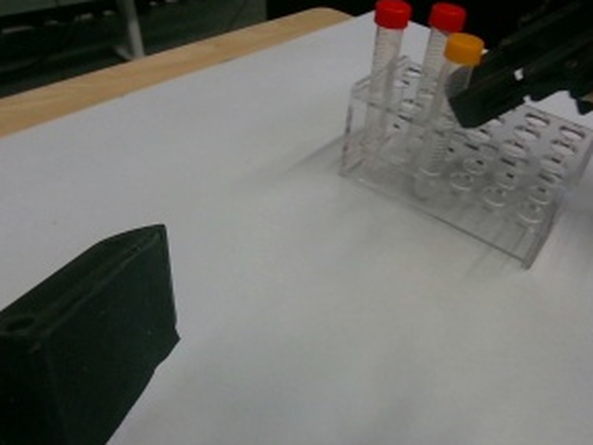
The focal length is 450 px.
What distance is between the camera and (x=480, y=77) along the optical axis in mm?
263

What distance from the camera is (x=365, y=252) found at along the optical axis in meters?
0.289

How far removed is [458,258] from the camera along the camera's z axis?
28.7cm

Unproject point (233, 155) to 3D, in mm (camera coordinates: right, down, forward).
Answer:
(-48, -53, 360)

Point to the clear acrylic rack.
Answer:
(528,200)

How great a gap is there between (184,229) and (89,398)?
23.4cm

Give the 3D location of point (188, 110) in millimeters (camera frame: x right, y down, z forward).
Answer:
(-94, -99, 406)

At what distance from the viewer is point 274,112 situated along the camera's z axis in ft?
1.355

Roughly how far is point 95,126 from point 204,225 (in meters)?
0.151

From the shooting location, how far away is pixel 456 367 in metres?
0.229

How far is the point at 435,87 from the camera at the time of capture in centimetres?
27.5

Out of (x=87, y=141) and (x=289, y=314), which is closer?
(x=289, y=314)

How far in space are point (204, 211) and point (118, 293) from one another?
24.1 centimetres

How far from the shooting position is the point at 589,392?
217 mm

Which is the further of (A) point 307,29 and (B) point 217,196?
(A) point 307,29

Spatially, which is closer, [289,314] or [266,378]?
[266,378]

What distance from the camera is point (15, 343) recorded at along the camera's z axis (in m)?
0.059

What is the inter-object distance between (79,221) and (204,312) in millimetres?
112
